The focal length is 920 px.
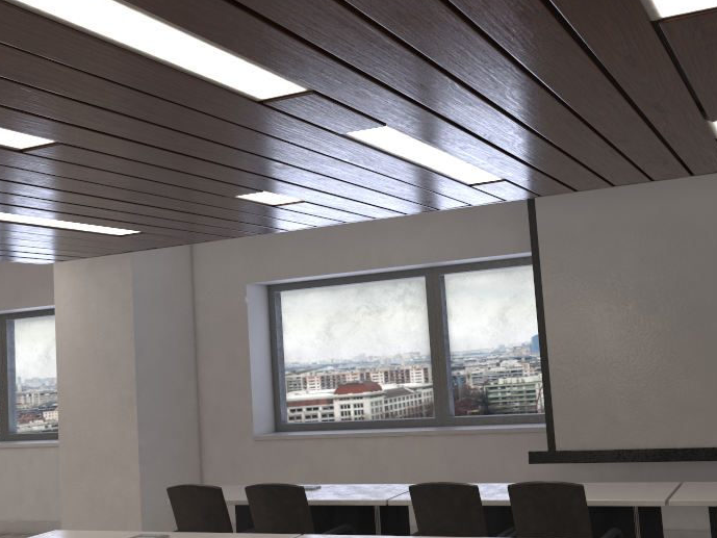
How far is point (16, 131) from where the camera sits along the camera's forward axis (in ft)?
11.1

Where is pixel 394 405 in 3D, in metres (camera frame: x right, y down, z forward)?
(0.34, 1.25, 8.46)

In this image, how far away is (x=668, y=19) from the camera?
100 inches

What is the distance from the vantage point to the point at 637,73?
3041mm

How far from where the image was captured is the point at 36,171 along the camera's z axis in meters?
3.99

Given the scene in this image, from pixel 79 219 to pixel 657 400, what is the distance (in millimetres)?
4014

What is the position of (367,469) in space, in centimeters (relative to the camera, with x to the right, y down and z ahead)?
(8, 175, 808)

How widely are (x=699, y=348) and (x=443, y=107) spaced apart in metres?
3.76

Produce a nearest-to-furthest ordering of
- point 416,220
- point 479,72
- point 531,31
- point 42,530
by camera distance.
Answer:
point 531,31 < point 479,72 < point 416,220 < point 42,530

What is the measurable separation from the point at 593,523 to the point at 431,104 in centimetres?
297

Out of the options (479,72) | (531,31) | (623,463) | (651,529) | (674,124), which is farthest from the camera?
(623,463)

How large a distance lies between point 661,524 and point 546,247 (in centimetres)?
241

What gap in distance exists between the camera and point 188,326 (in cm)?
892

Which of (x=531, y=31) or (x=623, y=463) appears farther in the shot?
(x=623, y=463)

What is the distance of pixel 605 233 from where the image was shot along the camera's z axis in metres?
6.62

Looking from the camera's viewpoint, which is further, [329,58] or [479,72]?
[479,72]

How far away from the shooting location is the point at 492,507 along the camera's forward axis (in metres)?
5.45

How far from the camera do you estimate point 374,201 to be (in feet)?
17.4

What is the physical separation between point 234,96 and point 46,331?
8.08m

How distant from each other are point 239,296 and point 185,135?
5320 millimetres

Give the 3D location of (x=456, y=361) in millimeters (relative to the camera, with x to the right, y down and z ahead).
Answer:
(875, 827, 8217)

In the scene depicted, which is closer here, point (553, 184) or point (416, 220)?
point (553, 184)

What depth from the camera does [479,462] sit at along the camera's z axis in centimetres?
762
